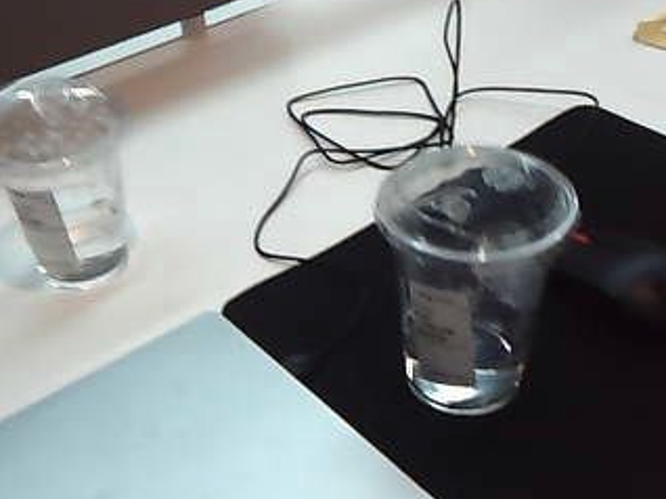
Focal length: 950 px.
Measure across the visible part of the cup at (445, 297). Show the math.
Physical size ≈ 13.6 cm
Opposite edges: (414, 390), (497, 148)
Apparent size = √((497 - 414)² + (390 - 148)²) = 256 px
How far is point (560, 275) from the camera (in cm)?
58.3
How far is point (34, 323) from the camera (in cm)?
59.8
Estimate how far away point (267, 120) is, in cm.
77.2
